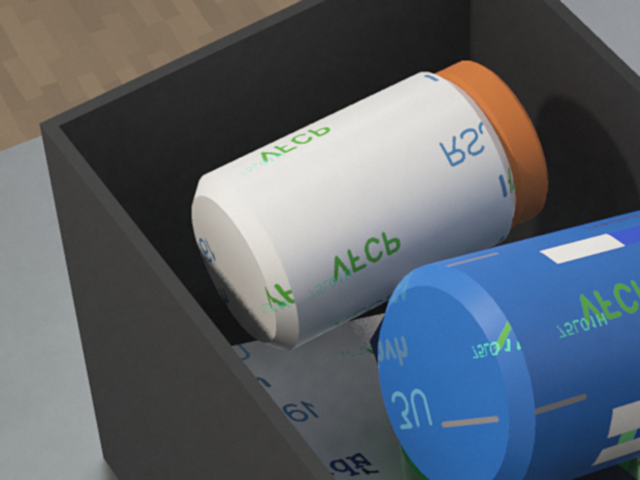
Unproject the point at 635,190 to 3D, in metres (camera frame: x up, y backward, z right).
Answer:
(0.019, -0.890, 0.124)

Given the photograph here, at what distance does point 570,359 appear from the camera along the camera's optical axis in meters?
0.738

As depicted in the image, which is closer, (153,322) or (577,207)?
(153,322)

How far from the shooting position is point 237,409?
2.593ft

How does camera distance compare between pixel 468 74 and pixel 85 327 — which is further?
pixel 85 327

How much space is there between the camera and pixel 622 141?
0.881 meters

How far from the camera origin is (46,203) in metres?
1.121

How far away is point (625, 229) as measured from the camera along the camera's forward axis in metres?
0.787

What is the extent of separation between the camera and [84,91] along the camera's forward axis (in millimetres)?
2292

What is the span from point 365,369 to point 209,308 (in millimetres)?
74

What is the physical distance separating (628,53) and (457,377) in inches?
18.11

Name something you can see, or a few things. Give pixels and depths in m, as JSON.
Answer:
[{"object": "jar", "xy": [367, 201], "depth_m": 0.822}]

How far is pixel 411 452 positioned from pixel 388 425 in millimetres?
147

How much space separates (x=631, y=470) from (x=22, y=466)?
0.977ft

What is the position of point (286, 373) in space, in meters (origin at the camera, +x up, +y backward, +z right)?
(-0.056, -0.951, -0.014)

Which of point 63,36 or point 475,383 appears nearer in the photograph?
point 475,383

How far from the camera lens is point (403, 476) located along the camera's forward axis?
0.882 m

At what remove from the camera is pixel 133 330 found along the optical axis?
0.869 metres
